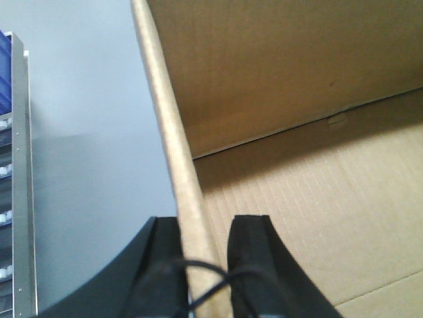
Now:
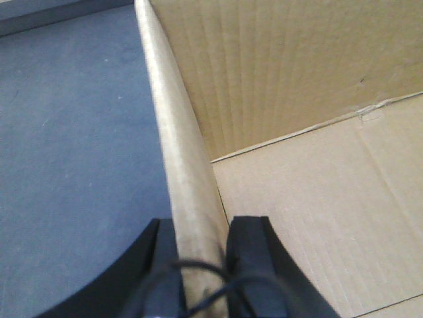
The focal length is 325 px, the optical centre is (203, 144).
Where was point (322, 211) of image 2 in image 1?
[288, 209]
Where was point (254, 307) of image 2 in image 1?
on the gripper
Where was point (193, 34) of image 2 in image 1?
[180, 31]
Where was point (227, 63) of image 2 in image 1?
[208, 62]
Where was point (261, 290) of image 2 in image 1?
on the gripper
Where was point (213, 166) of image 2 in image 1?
hidden
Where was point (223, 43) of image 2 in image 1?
[207, 42]
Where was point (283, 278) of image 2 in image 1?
on the gripper
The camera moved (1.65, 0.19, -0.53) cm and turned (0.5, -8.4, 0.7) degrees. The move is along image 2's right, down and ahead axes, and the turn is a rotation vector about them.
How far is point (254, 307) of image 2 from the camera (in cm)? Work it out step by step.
Match in image 1: it moves with the camera, so can't triangulate
Depth ≈ 6.8 cm
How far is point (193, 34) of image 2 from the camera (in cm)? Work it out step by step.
Match in image 1: (180, 31)
Lens distortion: small
Corrected for the turn = (180, 31) rotated by (-0.5, 8.4, -0.7) degrees = (226, 34)
Parallax in x = 226 - 193 = 33 px
Pixels from centre = 226 - 203 = 23 px
Depth = (focal length × move right - pixels from centre × move ahead) / parallax = (325 × 1.65 - 23 × (-0.53)) / 33 = (536.25 - (-12.19)) / 33 = 548.44 / 33 = 16.6 cm
